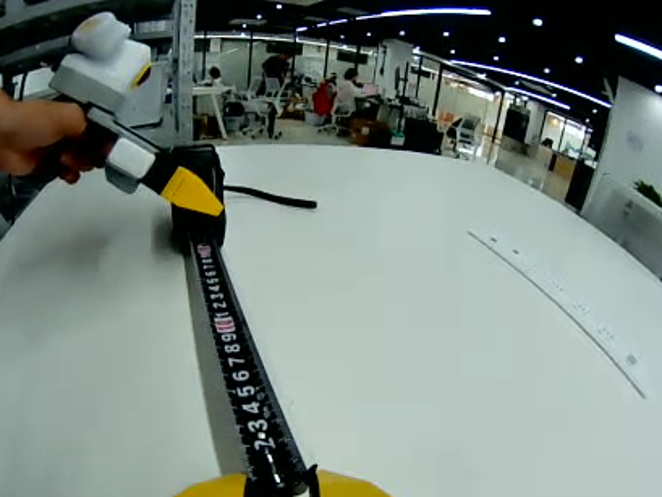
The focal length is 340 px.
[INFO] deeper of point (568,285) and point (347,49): point (347,49)
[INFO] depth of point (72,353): 0.16 metres
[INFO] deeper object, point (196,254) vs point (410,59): point (410,59)
